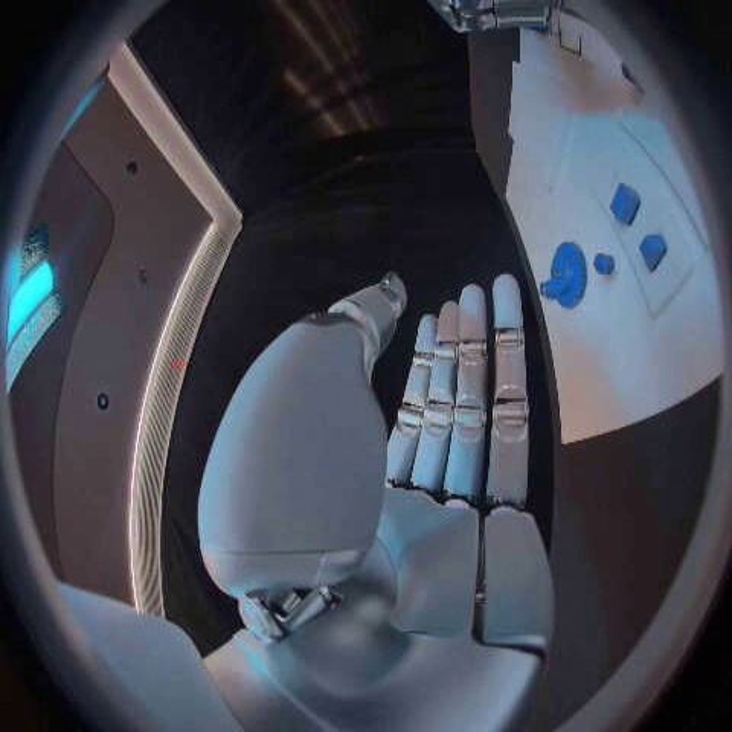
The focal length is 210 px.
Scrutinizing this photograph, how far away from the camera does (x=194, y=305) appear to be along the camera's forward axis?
1147 mm

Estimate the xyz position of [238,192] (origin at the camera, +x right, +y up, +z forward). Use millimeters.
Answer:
(-1023, 1095, 1224)

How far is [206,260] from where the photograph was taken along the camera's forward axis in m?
1.180

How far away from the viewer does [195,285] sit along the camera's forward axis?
44.89 inches

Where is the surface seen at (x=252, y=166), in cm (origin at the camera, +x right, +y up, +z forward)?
(-81.4, 112.1, 105.8)

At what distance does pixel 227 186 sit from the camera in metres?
1.191

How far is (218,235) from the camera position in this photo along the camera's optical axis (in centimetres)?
123.0

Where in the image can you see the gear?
(565,275)

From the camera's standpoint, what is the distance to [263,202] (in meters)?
1.256

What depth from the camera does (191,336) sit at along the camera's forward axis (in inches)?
45.16

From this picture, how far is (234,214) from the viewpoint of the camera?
1295 millimetres
